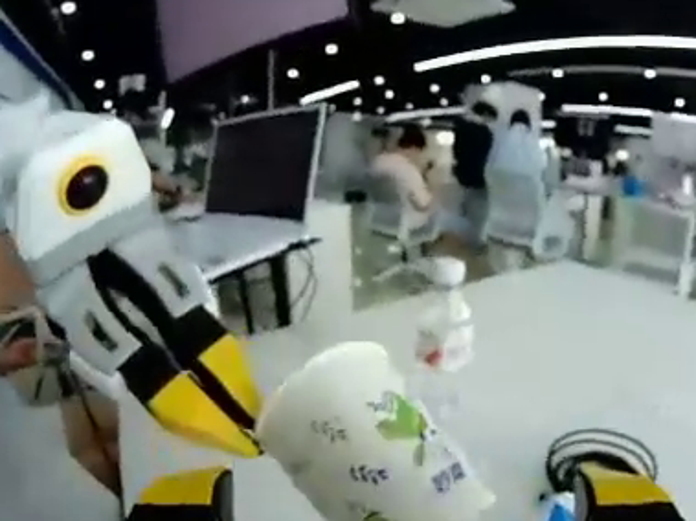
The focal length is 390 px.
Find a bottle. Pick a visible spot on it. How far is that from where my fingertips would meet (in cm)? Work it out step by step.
Where the fingertips would meet: pixel (433, 463), depth ~ 12.8 cm
Bottle: pixel (443, 349), depth ~ 40.5 cm
Ahead = object depth - fingertip depth = 40.5 - 12.8 = 27.7 cm
Right of the fingertips ~ 3.4 cm
Down from the fingertips ~ -0.9 cm
Straight-line distance = sqrt(ahead**2 + right**2 + down**2) = sqrt(27.7**2 + 3.4**2 + (-0.9)**2) = 27.9 cm
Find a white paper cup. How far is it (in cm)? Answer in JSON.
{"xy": [362, 450], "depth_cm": 11.9}
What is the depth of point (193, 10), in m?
0.57
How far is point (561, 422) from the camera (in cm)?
41.7
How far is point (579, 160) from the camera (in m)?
3.03
